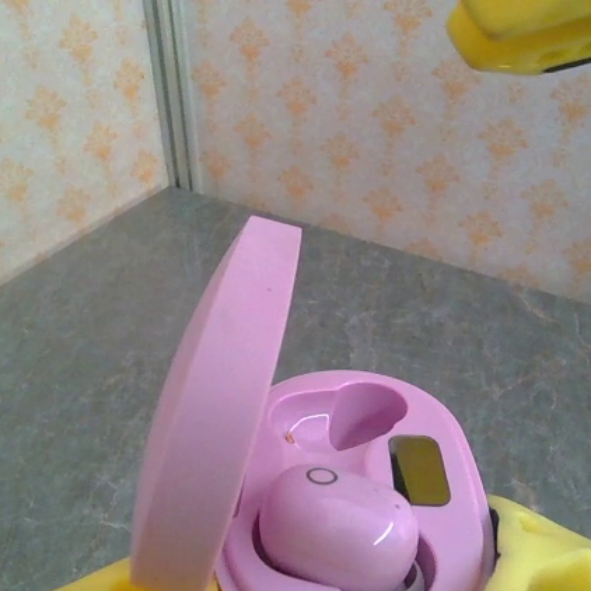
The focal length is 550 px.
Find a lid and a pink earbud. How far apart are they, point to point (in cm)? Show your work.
Lid: at (210, 409), depth ≈ 5.1 cm
Pink earbud: at (338, 528), depth ≈ 6.7 cm
Gap across the image ≈ 2.0 cm
Depth gap = 6.7 - 5.1 = 1.6 cm
Total distance = √(gap across the image² + depth gap²) = √(2.0² + 1.6²) = 2.6 cm
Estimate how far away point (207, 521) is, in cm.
5.2
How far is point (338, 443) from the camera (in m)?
0.106
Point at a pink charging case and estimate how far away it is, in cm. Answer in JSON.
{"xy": [228, 430], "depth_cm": 5.0}
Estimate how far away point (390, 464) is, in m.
0.086
